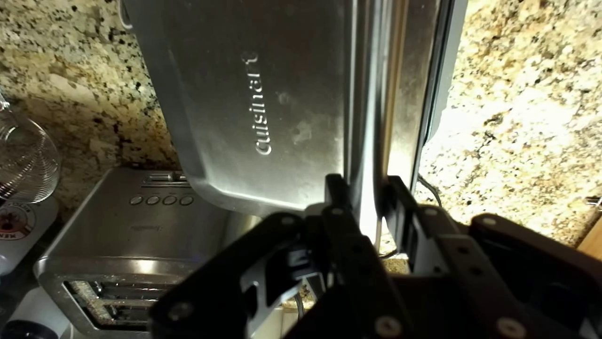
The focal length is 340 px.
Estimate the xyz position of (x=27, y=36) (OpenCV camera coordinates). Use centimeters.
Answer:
(-34.7, -16.8, 43.6)

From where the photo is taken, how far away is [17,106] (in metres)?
0.498

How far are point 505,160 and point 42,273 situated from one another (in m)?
0.640

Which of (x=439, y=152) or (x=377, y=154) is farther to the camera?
(x=439, y=152)

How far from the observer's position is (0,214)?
0.537 meters

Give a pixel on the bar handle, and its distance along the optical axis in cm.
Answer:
(368,101), 13.6 cm

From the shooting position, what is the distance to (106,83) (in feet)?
1.544

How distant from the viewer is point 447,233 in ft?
0.366

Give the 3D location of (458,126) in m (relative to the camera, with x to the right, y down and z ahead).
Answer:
(0.220, -0.062, 0.490)

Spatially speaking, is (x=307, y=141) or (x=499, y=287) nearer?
(x=499, y=287)

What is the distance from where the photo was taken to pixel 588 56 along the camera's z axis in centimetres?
42.4

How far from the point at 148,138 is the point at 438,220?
49.3 cm

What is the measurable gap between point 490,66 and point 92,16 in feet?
1.625

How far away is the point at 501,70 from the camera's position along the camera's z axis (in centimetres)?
43.9

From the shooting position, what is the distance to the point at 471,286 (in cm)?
8.2

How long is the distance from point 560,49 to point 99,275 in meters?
0.617

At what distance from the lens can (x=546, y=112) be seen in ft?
1.548
